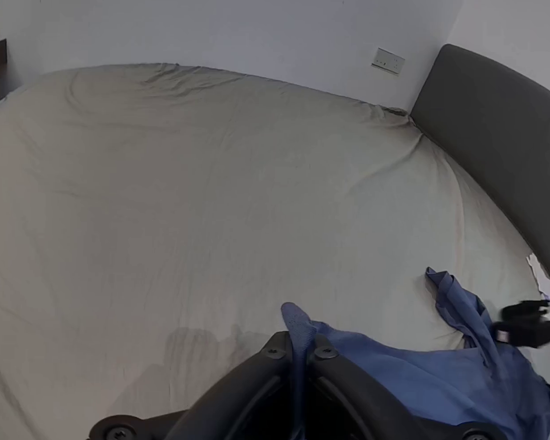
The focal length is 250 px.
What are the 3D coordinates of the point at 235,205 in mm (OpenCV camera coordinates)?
(-65, -23, 411)

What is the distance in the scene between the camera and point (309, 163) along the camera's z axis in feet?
1.840

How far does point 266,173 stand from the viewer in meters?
0.496

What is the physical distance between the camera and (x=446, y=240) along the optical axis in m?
0.478

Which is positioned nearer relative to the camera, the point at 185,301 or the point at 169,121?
the point at 185,301

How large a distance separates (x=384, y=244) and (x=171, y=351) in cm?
37.4

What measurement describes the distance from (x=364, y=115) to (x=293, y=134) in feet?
1.684

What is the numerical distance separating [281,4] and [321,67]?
35.9 centimetres

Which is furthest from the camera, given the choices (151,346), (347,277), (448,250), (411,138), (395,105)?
(395,105)

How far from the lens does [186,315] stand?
267mm

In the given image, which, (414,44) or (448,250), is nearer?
(448,250)

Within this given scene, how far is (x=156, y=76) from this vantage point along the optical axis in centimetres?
81.2

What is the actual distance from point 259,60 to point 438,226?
0.994 m

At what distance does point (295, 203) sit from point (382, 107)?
106.9cm

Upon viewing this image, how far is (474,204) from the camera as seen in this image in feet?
2.148

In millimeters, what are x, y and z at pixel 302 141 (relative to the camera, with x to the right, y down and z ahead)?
(70, -207, 639)

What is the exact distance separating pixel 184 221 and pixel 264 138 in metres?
0.330

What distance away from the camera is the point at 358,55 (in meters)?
1.008

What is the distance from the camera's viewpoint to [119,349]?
0.217 m

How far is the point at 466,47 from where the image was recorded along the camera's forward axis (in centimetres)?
81.5

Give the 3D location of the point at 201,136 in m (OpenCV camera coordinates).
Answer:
(-0.170, -0.190, 0.549)

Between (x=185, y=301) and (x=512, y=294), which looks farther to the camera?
(x=512, y=294)

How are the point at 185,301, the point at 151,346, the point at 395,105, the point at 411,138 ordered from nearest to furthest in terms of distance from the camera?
the point at 151,346 < the point at 185,301 < the point at 411,138 < the point at 395,105
